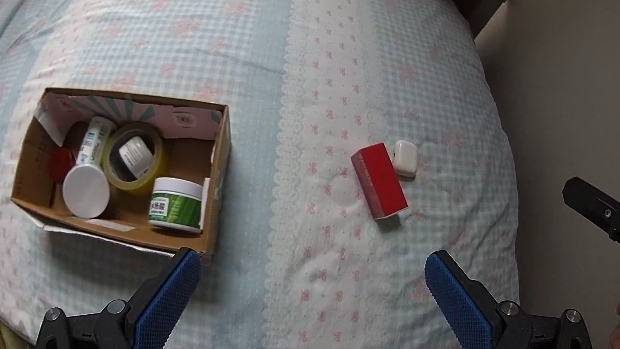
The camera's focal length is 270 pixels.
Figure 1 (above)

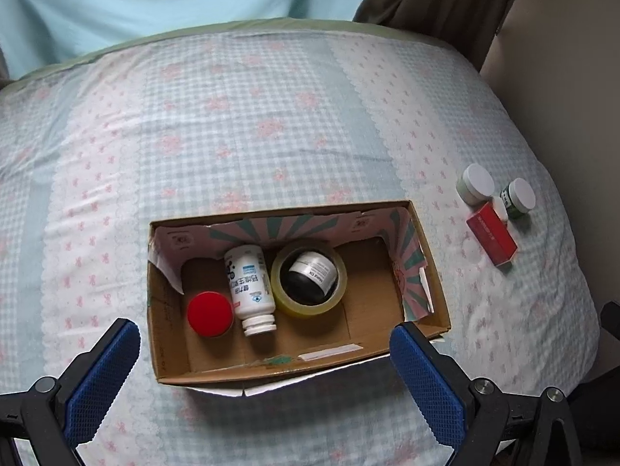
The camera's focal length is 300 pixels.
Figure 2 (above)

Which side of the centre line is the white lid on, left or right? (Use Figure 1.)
left
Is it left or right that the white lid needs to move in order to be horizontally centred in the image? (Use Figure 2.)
left
